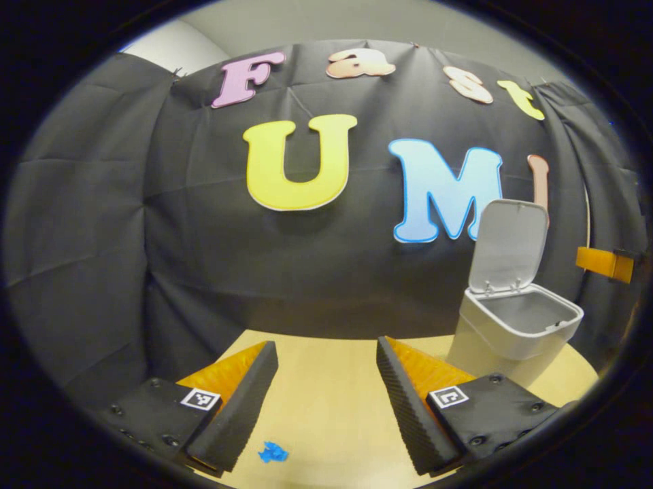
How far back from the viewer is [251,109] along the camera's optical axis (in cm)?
60.6

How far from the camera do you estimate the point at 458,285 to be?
1.852 ft

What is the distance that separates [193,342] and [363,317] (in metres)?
0.753

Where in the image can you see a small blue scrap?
(273, 451)

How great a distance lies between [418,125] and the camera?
535 millimetres

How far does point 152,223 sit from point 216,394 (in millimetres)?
935

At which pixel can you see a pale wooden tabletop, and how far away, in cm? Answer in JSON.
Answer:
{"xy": [325, 400], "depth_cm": 38.8}

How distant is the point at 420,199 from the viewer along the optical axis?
549mm

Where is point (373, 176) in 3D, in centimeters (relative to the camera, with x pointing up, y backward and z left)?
(21.8, -57.9, -13.3)

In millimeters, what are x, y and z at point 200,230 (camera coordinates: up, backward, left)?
(58, -663, 436)

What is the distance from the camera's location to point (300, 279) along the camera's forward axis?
2.120 ft

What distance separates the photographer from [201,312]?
0.723 meters

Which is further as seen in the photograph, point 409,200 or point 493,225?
point 409,200

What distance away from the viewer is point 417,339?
62.5cm

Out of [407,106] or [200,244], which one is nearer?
[407,106]

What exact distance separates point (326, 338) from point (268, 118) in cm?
87.7

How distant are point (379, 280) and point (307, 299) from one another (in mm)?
232

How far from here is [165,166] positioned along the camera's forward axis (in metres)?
0.654

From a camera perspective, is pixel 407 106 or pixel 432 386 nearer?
pixel 432 386
